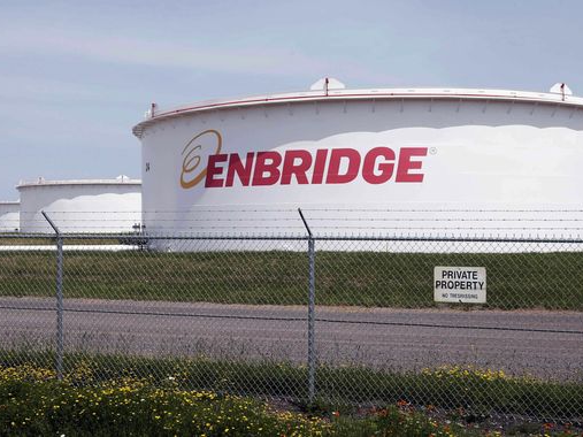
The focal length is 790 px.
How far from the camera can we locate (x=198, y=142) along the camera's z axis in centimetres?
2853

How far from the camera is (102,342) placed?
12584 mm

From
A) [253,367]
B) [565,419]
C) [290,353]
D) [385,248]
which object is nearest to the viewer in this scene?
[565,419]

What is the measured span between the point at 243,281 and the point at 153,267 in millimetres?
3073

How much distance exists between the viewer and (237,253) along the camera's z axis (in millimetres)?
24343

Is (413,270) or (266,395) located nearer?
(266,395)

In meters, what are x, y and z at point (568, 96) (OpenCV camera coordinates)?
(9.70, -4.29, 27.62)

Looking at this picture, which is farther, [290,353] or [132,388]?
[290,353]

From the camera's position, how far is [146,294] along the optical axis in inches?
768

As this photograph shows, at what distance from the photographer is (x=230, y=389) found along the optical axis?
29.3 feet

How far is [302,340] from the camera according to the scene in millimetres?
12992

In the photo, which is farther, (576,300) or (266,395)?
(576,300)

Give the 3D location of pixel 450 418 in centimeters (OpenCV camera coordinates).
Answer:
(156, 197, 778)

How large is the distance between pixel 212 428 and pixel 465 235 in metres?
20.3

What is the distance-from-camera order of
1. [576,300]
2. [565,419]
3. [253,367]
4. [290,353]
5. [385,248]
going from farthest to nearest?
[385,248] → [576,300] → [290,353] → [253,367] → [565,419]

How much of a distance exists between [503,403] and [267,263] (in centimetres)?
1478

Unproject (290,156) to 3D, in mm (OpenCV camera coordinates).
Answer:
(-39, -2064, 26453)

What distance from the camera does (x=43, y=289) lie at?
20.6m

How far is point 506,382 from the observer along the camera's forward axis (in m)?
8.53

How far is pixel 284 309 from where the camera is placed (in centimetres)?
1687

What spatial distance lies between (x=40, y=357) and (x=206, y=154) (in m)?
18.4

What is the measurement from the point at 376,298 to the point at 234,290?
349 centimetres

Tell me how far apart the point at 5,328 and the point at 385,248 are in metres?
12.8
